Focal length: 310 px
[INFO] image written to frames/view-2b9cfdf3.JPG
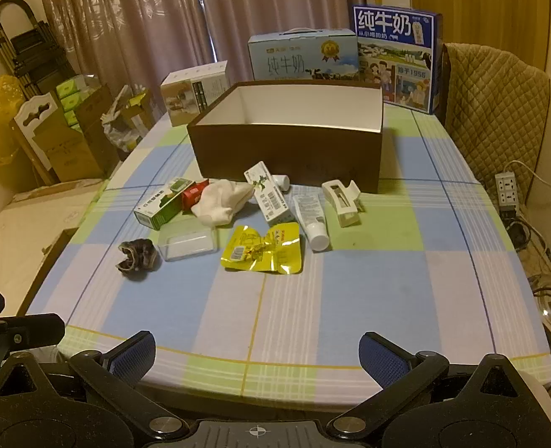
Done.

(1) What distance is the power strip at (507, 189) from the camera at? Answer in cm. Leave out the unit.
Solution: 82.6
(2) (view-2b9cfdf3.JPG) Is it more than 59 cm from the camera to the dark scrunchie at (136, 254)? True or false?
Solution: False.
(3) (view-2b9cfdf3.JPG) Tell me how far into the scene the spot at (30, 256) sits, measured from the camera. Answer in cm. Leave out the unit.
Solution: 95.0
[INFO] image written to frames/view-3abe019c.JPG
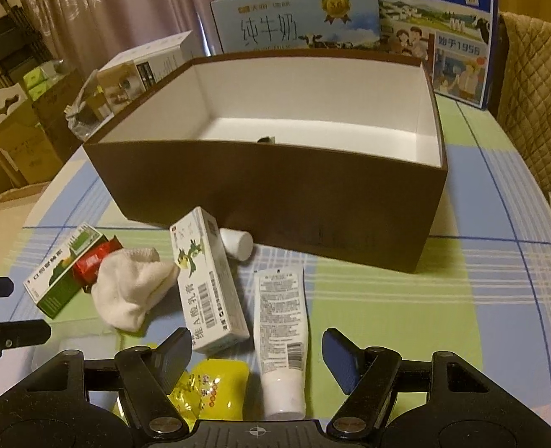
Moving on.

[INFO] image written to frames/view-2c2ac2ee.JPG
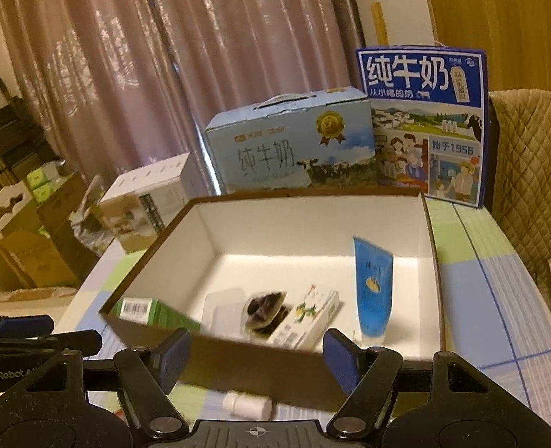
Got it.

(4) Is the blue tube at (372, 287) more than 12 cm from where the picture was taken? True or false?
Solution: True.
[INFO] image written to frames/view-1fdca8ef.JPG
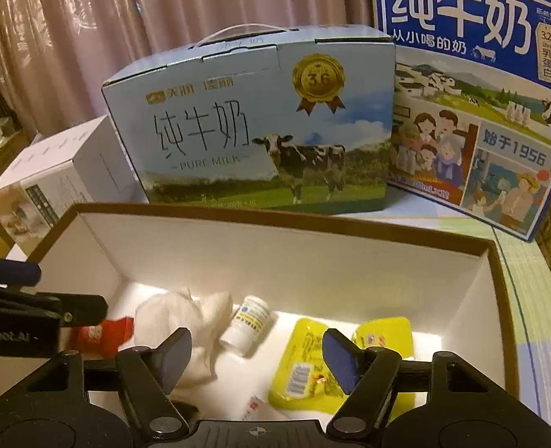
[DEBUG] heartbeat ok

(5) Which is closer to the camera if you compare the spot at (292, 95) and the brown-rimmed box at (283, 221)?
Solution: brown-rimmed box at (283, 221)
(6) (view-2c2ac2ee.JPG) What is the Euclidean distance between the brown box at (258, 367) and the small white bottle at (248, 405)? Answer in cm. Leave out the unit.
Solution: 6.5
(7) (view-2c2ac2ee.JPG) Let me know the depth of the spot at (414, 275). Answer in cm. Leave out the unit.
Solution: 39.9
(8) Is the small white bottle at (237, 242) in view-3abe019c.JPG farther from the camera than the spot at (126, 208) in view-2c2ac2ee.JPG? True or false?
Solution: False.
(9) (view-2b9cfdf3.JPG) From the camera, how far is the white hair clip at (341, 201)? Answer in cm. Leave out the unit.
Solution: 47.6
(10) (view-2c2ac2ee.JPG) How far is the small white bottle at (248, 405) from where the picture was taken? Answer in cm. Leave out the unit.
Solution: 27.3
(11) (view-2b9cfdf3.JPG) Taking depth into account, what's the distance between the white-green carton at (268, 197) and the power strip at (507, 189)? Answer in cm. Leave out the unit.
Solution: 85.4
